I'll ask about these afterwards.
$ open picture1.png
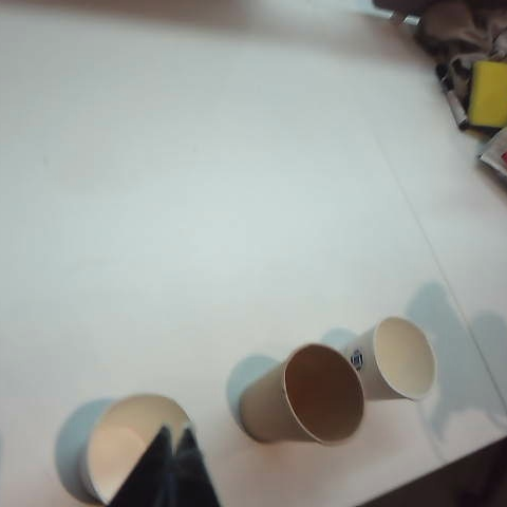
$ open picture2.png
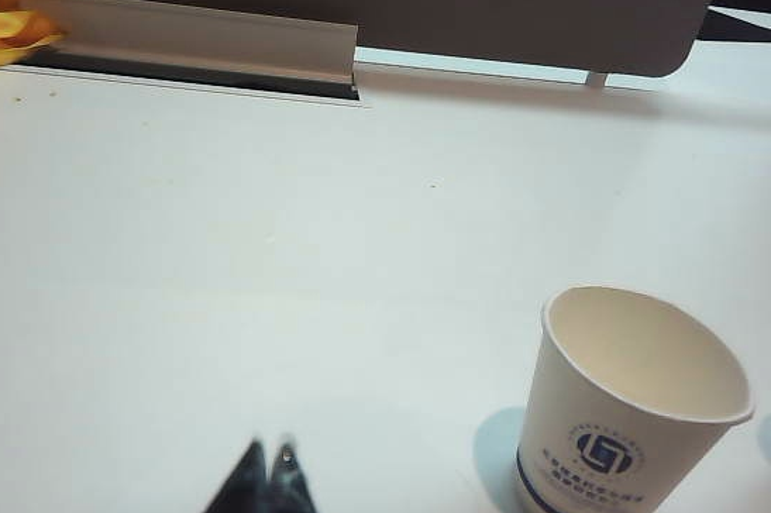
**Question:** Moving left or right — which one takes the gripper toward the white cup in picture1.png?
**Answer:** Left

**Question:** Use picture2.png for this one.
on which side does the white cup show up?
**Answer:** Right

